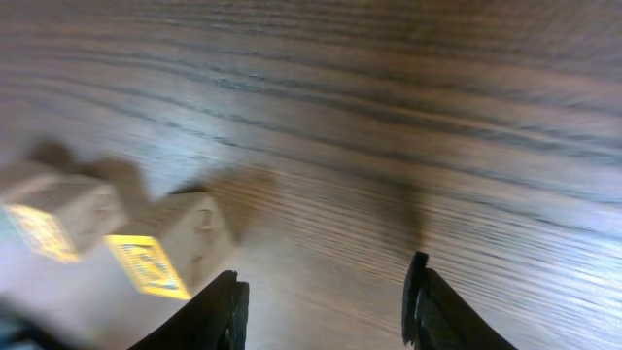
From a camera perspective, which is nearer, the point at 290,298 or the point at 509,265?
the point at 509,265

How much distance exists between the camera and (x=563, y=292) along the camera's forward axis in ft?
0.29

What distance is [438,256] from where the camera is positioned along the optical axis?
100 millimetres

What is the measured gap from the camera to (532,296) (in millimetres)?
92

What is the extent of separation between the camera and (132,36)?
0.11 m

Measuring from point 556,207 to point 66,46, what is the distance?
178 millimetres

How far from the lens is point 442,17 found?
0.07m

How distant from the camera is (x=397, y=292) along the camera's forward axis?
115 mm

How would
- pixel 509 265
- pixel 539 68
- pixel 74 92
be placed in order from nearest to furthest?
pixel 539 68, pixel 509 265, pixel 74 92

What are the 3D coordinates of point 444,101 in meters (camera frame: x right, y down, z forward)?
(0.034, -0.018, 0.077)

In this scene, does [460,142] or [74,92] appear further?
[74,92]

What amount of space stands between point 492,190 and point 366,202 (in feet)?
0.12

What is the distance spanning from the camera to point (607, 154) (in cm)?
6.9

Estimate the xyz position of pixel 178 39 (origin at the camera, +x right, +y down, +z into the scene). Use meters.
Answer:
(-0.042, -0.044, 0.102)

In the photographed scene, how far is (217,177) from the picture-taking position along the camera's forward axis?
0.413 feet

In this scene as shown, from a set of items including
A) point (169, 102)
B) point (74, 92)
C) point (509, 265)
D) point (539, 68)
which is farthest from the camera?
point (74, 92)

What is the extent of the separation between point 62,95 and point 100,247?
0.11 m

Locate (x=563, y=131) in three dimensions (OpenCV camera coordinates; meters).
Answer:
(0.057, -0.009, 0.070)

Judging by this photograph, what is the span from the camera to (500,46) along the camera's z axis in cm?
6.8

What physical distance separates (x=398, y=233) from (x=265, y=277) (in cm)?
7.0

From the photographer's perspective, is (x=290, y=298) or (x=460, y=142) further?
(x=290, y=298)

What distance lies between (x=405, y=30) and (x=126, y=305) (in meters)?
0.27

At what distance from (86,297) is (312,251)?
262mm
